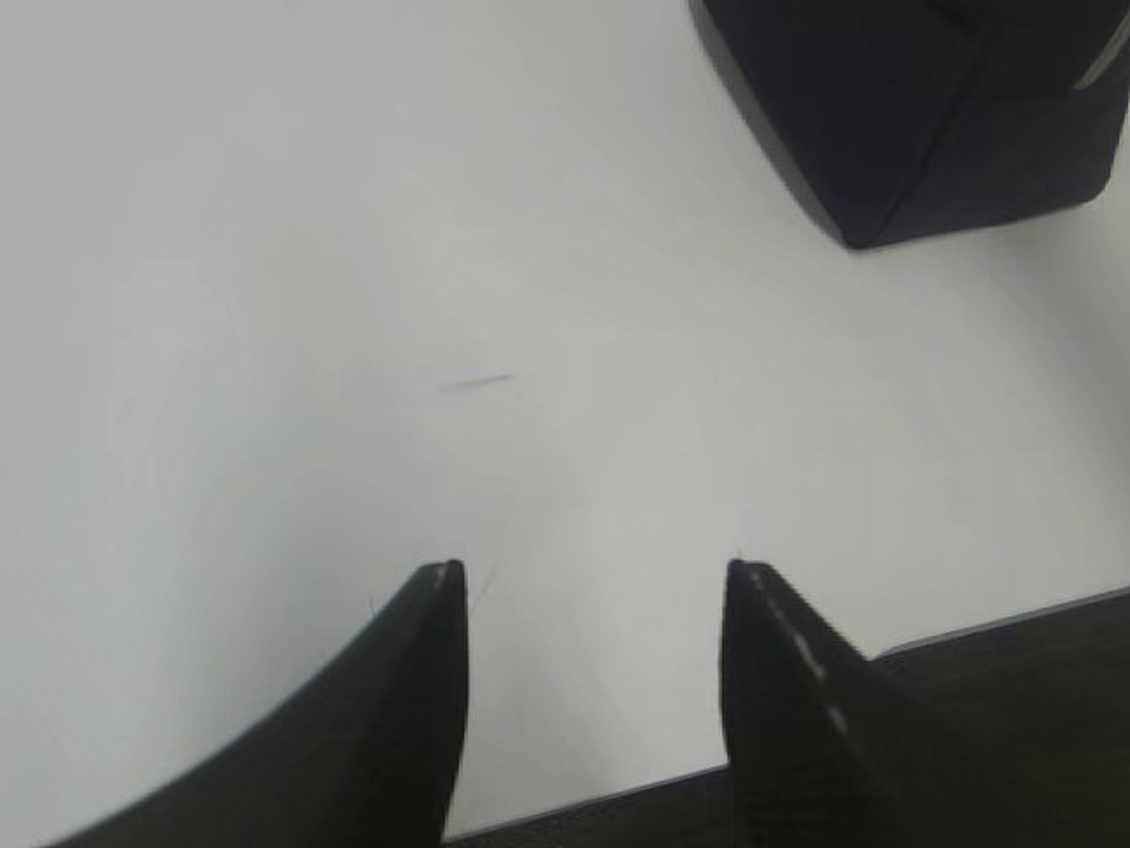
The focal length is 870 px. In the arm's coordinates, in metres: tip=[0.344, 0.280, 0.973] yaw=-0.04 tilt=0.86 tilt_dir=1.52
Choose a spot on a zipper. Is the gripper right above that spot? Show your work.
Zipper: pixel (1123, 34)
Going straight down, the gripper lands at: (558, 769)
Gap right in the image ≈ 0.225 m
Gap up in the image ≈ 0.273 m
Image right, in the arm's axes = (cos(yaw), sin(yaw)) = (cos(-0.04), sin(-0.04)) = (0.999, -0.040)
Image up, in the arm's axes = (-sin(yaw), cos(yaw)) = (0.040, 0.999)
Move = gap right × image right + gap up × image up = 0.225 × (0.999, -0.040) + 0.273 × (0.040, 0.999) = (0.236, 0.264) m
Target = tip + move = (0.344, 0.280) + (0.236, 0.264) = (0.580, 0.544) m
Length of the move = √(0.236² + 0.264²) = 0.354 m
Lined up (within 0.02 m)? 0.354 ≥ 0.02, so no
